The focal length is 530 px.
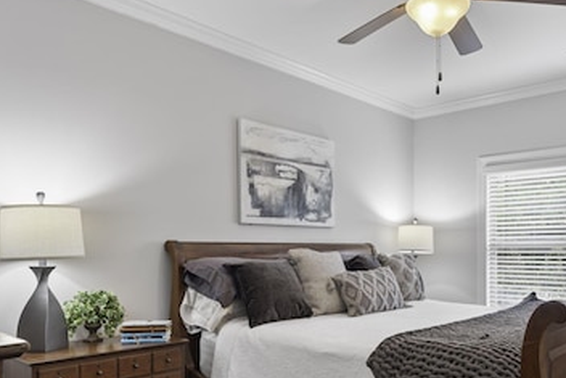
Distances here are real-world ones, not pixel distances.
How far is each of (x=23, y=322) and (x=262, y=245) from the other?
1.58m

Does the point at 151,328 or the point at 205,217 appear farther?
the point at 205,217

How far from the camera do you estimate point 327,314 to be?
10.7 feet

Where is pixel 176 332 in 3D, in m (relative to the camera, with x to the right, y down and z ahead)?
(-0.63, 0.87, 3.32)

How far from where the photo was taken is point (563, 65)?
393cm

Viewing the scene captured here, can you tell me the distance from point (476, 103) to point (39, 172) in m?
3.65

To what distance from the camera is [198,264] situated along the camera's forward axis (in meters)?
3.30

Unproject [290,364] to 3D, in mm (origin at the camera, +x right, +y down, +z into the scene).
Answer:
(40, 857, 2586)

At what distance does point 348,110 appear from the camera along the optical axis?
4.74m

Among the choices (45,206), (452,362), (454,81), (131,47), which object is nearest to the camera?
(452,362)

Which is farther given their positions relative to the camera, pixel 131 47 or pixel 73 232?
pixel 131 47

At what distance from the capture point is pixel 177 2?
11.0 ft

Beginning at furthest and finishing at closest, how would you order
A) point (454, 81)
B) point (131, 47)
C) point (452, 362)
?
point (454, 81) > point (131, 47) > point (452, 362)

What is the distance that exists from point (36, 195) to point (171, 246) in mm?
780

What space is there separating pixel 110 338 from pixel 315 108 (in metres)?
2.39

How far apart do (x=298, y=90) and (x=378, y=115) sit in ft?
3.49

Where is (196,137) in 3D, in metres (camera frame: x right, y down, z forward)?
(-0.54, -0.33, 3.65)

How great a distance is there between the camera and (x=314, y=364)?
8.09 feet

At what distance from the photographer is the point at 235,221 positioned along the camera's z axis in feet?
12.5

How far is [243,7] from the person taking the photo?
11.0 ft

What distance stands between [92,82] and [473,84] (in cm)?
299

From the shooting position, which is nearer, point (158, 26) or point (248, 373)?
point (248, 373)

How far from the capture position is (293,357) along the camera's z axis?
8.47ft
